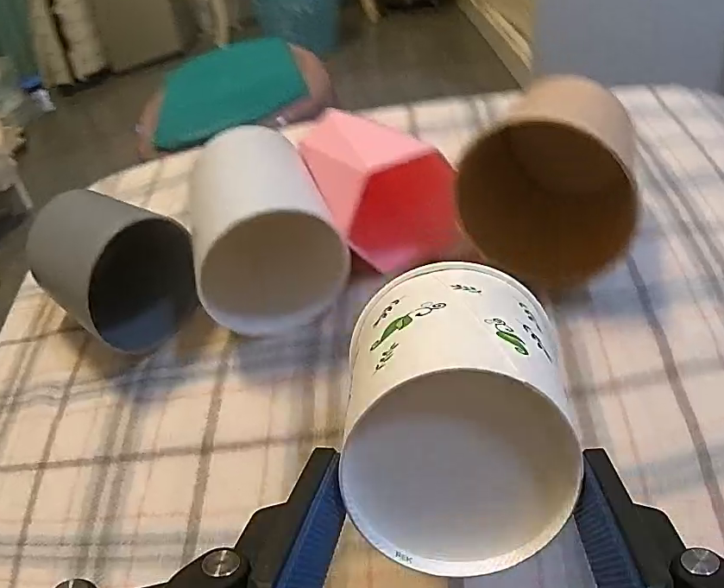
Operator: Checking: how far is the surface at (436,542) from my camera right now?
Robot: approx. 10.0 cm
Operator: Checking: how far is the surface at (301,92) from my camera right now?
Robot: approx. 56.7 cm
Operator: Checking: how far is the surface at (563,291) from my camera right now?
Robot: approx. 24.4 cm
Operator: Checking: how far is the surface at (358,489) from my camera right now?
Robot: approx. 10.3 cm
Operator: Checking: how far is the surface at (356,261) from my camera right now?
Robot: approx. 27.6 cm
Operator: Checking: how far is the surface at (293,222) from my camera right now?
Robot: approx. 23.2 cm
